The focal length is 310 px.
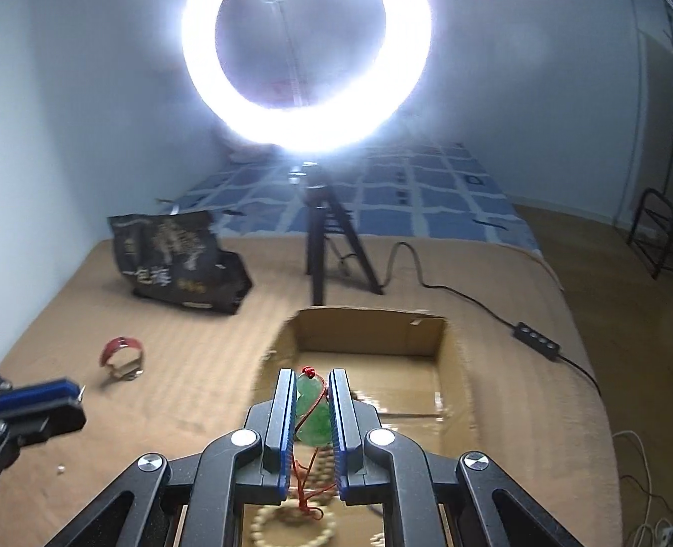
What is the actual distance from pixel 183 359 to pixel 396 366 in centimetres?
26.0

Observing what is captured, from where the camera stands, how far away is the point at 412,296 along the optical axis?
1.395ft

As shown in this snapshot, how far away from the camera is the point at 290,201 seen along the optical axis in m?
0.743

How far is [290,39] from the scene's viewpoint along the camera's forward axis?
23.5 centimetres

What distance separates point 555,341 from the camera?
333 millimetres

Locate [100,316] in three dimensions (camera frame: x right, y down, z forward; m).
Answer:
(-0.407, 0.067, 0.414)

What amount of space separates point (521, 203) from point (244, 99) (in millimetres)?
1661

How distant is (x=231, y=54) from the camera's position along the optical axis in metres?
0.257

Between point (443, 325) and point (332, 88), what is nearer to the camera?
point (332, 88)

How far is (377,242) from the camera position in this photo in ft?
1.778

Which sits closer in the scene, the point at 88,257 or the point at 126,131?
the point at 88,257

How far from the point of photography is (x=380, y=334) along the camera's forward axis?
321mm

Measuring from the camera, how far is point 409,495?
0.180 ft

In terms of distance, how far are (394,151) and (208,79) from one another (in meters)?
0.871

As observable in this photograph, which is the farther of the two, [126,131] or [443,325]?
[126,131]

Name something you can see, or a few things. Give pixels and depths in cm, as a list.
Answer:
- tan blanket (167, 366): 33.4 cm
- cardboard box (368, 334): 32.3 cm

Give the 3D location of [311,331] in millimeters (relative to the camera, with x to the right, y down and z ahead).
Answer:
(-27, 63, 328)

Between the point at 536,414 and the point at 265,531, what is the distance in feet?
0.945
